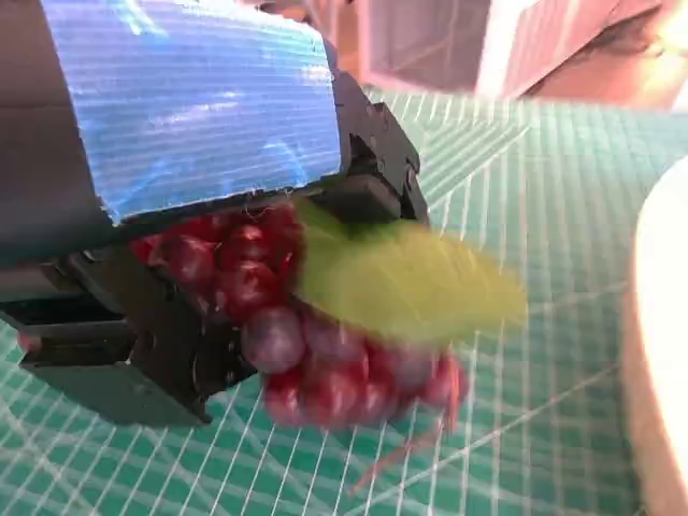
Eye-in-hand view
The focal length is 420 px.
**Give the depth of the point at column 660, row 82 relative to the camera. Tell me briefly.**
It's roughly 1807 mm from the lens.

**what's the real distance the point at column 141, row 493 to the point at column 152, row 454
Tell me briefly.**
Straight line: 13 mm.

**Depth reading at the point at column 626, row 18? Tell me briefly.**
It's 2360 mm away.

**How far is the point at column 506, row 197 from me, looking through this camera? Answer in a sentence.**
The camera is 228 mm from the point at column 506, row 197.

**Which is nearer in depth, the point at column 255, row 36 or the point at column 315, row 432? Answer in a sentence.**
It looks like the point at column 255, row 36 is nearer.

**Tell me the distance from the camera to the point at column 152, row 454. Tell me briefly.**
It's 145 mm away.

**how far away is the point at column 255, row 36 from the point at column 626, row 18
Tell me briefly.**
Estimated: 3109 mm.

**What is the distance between the camera and the point at column 141, row 493? Tell me briefly.**
About 136 mm.

